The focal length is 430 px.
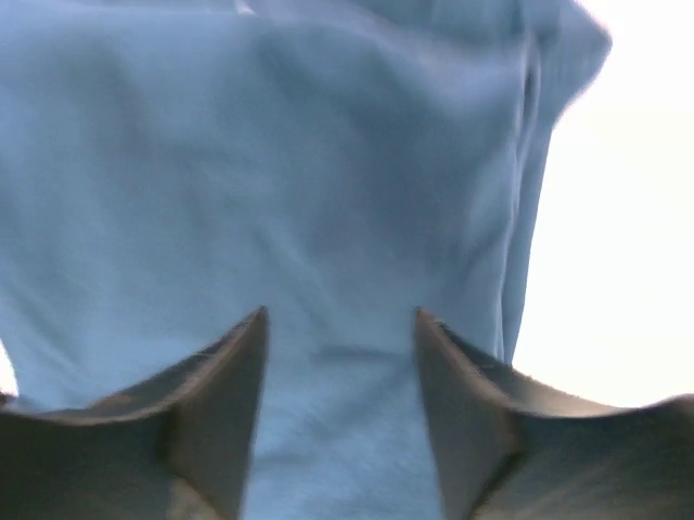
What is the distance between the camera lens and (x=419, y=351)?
139 mm

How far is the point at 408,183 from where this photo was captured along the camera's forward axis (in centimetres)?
16.5

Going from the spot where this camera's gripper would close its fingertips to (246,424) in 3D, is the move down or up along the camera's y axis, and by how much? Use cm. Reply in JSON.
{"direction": "down", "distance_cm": 2.4}

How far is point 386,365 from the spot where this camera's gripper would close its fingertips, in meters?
0.04

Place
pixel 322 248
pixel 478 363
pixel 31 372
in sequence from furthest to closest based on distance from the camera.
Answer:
1. pixel 31 372
2. pixel 322 248
3. pixel 478 363

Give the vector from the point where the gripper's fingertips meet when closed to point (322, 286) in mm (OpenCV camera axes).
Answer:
(-7, -10, 27)

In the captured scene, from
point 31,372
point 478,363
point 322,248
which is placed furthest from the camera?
point 31,372

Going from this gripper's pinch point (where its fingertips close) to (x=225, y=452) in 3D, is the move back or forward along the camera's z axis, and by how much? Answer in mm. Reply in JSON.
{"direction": "back", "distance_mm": 53}

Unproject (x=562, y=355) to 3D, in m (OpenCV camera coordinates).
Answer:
(0.098, 0.043, 0.190)

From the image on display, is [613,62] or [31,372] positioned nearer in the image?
[613,62]

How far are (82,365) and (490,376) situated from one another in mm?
193

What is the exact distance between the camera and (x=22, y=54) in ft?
0.56

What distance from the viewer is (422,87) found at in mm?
158

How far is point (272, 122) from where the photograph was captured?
16.6 centimetres

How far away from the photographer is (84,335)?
0.19 meters

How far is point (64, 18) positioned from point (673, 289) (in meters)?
0.28

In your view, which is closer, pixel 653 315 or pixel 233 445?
pixel 233 445

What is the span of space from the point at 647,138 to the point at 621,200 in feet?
0.09

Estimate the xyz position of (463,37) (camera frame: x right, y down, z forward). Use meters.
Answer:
(0.045, -0.084, 0.158)

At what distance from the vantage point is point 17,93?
17.1 cm

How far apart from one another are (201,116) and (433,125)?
0.09 m

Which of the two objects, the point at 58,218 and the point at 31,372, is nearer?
the point at 58,218

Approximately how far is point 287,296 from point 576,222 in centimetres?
12.9

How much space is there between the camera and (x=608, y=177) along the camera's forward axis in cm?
18.0

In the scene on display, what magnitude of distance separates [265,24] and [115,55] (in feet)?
0.20

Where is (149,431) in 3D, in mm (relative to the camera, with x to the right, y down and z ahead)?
(-28, 24, 60)

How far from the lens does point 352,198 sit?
0.17m
